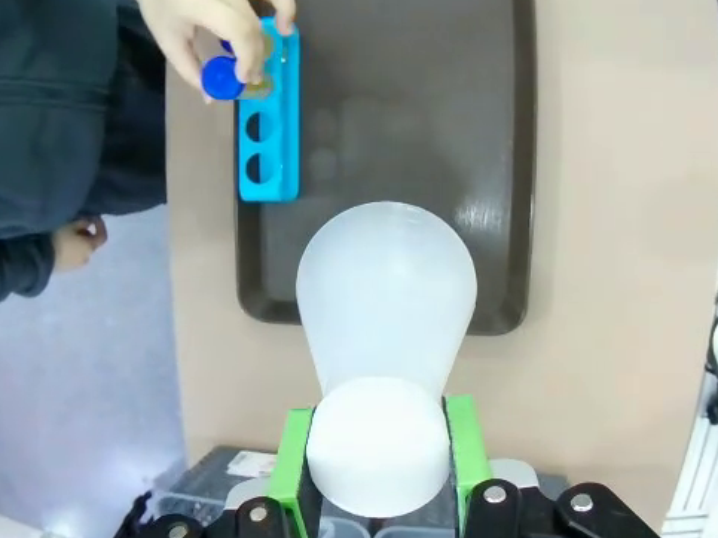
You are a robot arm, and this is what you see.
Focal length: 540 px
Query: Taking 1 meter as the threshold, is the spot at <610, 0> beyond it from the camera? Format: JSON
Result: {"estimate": false}
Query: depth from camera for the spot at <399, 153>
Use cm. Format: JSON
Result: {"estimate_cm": 51.6}
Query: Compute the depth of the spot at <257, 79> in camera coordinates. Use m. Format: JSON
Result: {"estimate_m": 0.395}
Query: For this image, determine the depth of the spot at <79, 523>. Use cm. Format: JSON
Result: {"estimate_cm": 182.6}
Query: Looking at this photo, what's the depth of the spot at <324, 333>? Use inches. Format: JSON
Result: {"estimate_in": 7.3}
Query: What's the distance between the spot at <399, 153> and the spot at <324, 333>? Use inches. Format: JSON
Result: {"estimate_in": 14.2}
